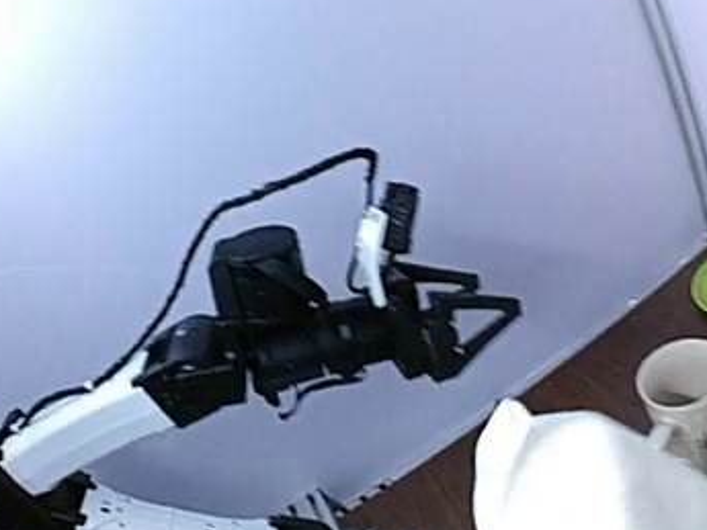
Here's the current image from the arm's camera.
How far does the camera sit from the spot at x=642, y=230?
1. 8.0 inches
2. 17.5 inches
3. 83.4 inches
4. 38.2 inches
4.
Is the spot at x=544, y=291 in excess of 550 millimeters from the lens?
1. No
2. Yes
2.
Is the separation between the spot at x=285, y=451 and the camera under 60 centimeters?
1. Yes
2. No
2.
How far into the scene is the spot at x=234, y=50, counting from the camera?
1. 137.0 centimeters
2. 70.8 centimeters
2.
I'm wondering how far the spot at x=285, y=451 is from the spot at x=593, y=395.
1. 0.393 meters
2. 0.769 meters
1.
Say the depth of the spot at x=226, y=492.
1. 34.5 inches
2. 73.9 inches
1.
